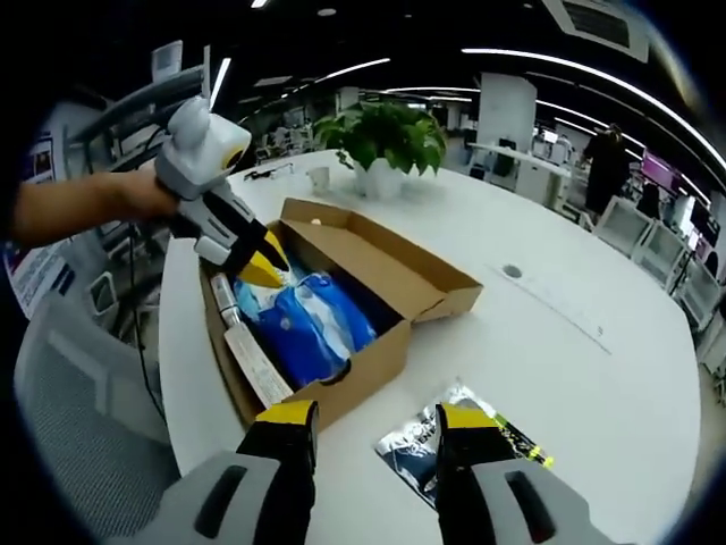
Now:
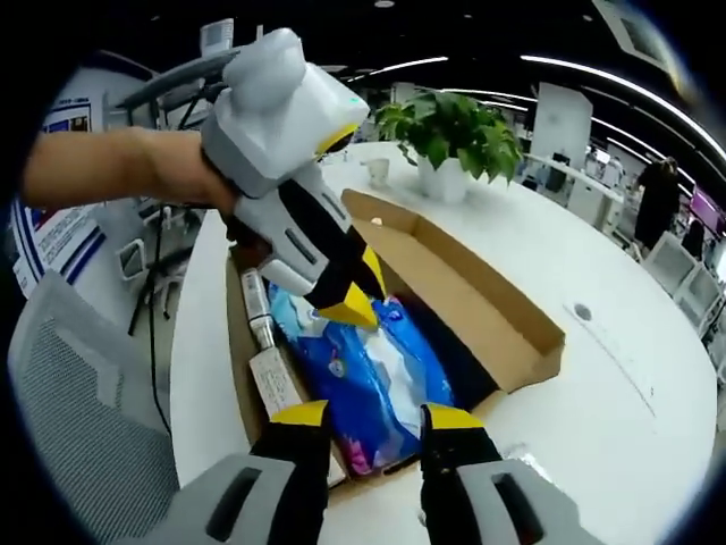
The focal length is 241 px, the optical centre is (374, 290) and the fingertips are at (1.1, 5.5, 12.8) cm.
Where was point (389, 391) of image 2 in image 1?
[323, 332]
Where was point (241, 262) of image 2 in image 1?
[208, 270]
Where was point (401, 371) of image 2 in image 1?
[330, 320]
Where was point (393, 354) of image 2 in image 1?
[323, 308]
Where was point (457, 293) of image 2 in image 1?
[381, 265]
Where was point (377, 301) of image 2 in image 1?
[310, 275]
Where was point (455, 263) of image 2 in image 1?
[380, 244]
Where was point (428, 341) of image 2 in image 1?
[351, 298]
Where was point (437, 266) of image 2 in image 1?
[367, 249]
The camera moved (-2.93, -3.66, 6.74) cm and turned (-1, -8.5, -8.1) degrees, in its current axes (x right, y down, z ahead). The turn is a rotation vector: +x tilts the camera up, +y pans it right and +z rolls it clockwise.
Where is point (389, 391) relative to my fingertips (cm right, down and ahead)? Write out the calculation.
Same point in image 1: (323, 332)
Lens distortion: too large to triangulate
Depth ≈ 14.6 cm
Right of the camera ≈ 1.0 cm
Down from the camera ≈ 6.5 cm
Offset = (right, down, depth) − fingertips = (1.0, 6.5, 14.6) − (1.1, 5.5, 12.8) = (-0.1, 1.0, 1.8) cm
Is that point where the fingertips would close? no
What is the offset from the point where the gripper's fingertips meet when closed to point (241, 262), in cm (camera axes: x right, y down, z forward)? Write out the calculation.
Same point in image 1: (208, 270)
Lens distortion: too large to triangulate
Depth ≈ 28.1 cm
Right of the camera ≈ -17.6 cm
Down from the camera ≈ -3.7 cm
Offset = (right, down, depth) − fingertips = (-17.6, -3.7, 28.1) − (1.1, 5.5, 12.8) = (-18.7, -9.2, 15.3) cm
Is that point where the fingertips would close? no
